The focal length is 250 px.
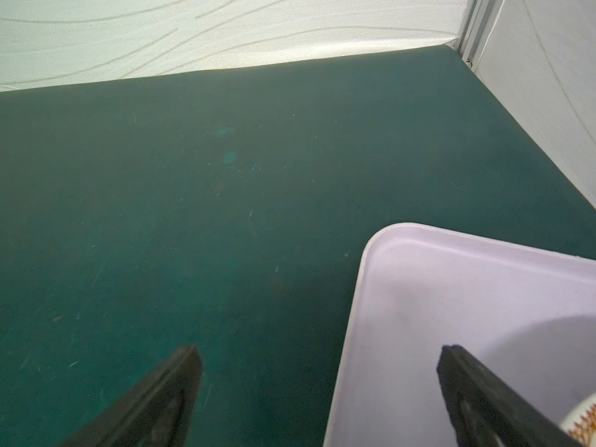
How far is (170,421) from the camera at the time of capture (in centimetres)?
9.1

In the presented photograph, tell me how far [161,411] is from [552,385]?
0.182 meters

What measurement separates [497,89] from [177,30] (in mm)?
438

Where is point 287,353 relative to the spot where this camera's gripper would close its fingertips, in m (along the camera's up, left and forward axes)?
(-0.025, 0.013, 0.059)

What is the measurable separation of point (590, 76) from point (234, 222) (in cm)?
35.1

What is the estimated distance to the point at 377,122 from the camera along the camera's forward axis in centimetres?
27.2

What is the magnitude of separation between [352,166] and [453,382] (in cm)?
18.7

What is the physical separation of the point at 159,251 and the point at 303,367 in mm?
137

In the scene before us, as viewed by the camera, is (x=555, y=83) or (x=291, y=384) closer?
(x=291, y=384)

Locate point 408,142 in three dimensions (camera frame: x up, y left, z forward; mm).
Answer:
(79, -115, 251)

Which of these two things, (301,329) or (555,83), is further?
(555,83)

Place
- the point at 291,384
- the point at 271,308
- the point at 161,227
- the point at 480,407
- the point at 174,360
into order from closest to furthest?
1. the point at 480,407
2. the point at 174,360
3. the point at 291,384
4. the point at 271,308
5. the point at 161,227

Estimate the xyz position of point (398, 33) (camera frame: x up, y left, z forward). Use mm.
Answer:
(259, -148, 350)

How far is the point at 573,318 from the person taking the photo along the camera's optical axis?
0.139 meters

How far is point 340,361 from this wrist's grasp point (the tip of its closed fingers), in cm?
6.4

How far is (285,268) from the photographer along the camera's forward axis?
0.187 metres

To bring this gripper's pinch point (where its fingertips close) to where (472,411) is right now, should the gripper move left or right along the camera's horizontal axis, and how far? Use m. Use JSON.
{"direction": "right", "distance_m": 0.044}

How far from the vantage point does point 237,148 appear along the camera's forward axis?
0.267 meters

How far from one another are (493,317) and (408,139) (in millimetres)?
172

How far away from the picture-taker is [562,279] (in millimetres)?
151

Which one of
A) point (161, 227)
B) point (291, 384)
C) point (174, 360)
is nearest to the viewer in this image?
point (174, 360)

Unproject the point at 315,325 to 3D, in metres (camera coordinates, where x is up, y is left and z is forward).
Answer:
(-0.061, -0.012, 0.163)

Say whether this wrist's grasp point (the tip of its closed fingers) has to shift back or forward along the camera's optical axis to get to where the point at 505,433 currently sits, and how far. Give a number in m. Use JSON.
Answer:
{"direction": "back", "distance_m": 0.039}

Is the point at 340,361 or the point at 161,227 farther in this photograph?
the point at 161,227

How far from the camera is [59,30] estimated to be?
35.7 cm

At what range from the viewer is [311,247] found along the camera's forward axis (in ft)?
0.636

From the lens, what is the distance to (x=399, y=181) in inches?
8.74
